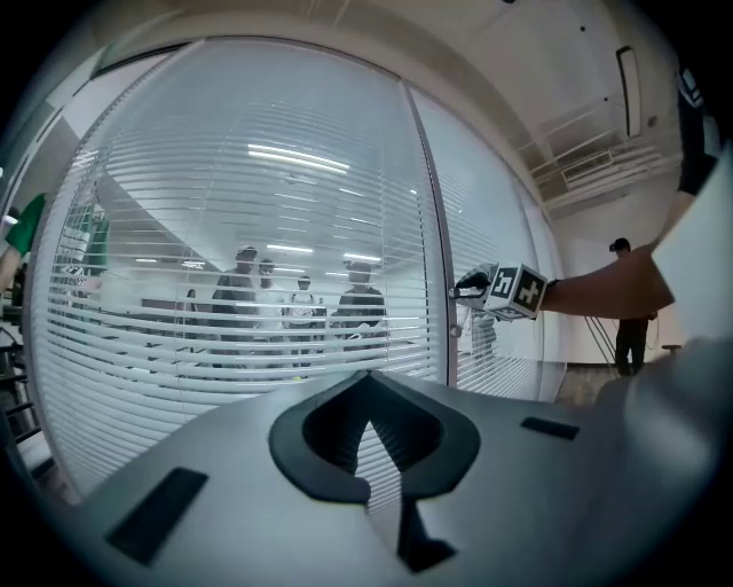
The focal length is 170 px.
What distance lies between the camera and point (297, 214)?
0.278m

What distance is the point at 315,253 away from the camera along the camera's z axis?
11.24 inches

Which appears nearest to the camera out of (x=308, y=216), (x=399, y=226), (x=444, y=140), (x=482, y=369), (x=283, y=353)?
(x=283, y=353)

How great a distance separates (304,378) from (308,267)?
0.595ft

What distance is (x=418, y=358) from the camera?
35.3cm

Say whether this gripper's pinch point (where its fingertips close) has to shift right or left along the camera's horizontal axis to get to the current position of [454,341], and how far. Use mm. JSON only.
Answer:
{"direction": "right", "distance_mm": 211}

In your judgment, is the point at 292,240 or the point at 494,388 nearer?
the point at 292,240

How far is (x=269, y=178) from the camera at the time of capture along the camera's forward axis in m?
0.259

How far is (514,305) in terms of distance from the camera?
0.195 m

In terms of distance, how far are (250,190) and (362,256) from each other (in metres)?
0.238

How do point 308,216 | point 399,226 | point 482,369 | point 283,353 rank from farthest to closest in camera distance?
point 482,369
point 399,226
point 308,216
point 283,353

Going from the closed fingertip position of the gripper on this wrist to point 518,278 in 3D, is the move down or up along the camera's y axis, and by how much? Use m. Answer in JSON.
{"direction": "up", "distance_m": 0.072}

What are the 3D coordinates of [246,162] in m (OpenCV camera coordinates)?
(-0.226, -0.244, 0.240)

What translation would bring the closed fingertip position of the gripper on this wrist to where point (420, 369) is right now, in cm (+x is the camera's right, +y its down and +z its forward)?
(10.9, 11.7, 24.1)

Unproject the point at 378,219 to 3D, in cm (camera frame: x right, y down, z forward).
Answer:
(2.4, -15.5, 35.3)

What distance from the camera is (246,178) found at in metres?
0.240

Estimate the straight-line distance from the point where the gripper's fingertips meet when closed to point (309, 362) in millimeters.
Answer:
189

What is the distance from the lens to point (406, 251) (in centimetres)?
37.5

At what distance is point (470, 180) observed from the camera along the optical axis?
57.9 centimetres

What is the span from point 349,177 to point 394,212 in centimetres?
12.7

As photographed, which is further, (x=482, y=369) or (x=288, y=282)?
(x=482, y=369)

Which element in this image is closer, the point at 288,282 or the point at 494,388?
the point at 288,282

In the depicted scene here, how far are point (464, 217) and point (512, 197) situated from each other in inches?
30.86

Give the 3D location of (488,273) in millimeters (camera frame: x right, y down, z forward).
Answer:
(249, -38, 313)

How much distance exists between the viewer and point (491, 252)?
561mm

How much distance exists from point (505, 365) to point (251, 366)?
804 millimetres

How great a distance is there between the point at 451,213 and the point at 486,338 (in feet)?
1.342
